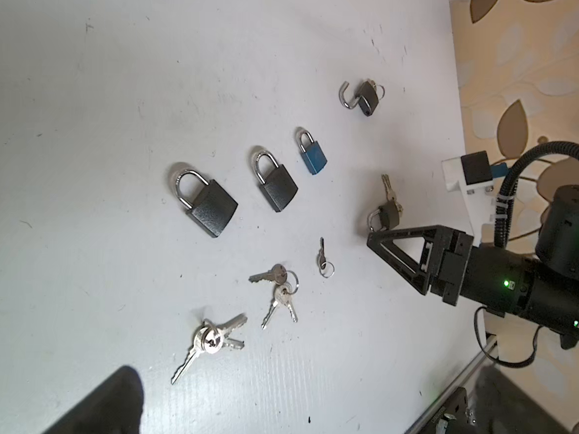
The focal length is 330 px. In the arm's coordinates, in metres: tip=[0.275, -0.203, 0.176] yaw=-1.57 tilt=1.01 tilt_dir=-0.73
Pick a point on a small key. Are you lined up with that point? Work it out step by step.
Small key: at (276, 274)
Spot straight below the gripper: (111, 329)
Error right in the picture ≈ 0.127 m
Error up in the picture ≈ 0.031 m
Picture right, in the arm's axes = (cos(yaw), sin(yaw)) = (cos(-1.57), sin(-1.57)) = (0.001, -1.000)
Picture up, in the arm's axes = (-sin(yaw), cos(yaw)) = (1.000, 0.001)
Move = error right × picture right + error up × picture up = 0.127 × (0.001, -1.000) + 0.031 × (1.000, 0.001) = (0.031, -0.127) m
Goal = tip + move = (0.275, -0.203) + (0.031, -0.127) = (0.306, -0.330) m
Length of the move = √(0.031² + (-0.127)²) = 0.131 m
Lined up (within 0.02 m)? 0.131 ≥ 0.02, so no
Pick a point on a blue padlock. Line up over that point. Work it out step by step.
Blue padlock: at (312, 155)
Spot straight below the gripper: (111, 329)
Error right in the picture ≈ 0.161 m
Error up in the picture ≈ 0.141 m
Picture right, in the arm's axes = (cos(yaw), sin(yaw)) = (cos(-1.57), sin(-1.57)) = (0.001, -1.000)
Picture up, in the arm's axes = (-sin(yaw), cos(yaw)) = (1.000, 0.001)
Move = error right × picture right + error up × picture up = 0.161 × (0.001, -1.000) + 0.141 × (1.000, 0.001) = (0.141, -0.161) m
Goal = tip + move = (0.275, -0.203) + (0.141, -0.161) = (0.416, -0.364) m
Length of the move = √(0.141² + (-0.161)²) = 0.214 m
Lined up before the move (within 0.02 m)? 0.214 ≥ 0.02, so no
